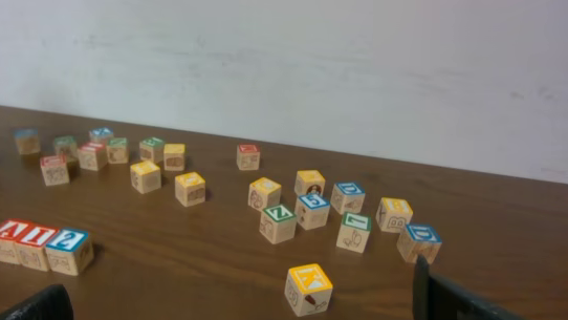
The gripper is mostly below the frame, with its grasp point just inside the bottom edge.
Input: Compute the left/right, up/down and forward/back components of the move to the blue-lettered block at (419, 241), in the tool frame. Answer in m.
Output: Right: 0.191 metres, then down: 0.127 metres, then forward: 0.227 metres
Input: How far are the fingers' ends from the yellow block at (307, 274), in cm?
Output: Approx. 22.2 centimetres
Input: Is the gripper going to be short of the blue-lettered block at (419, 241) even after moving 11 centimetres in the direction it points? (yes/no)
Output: Yes
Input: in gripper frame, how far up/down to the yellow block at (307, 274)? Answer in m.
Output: Down: 0.125 metres
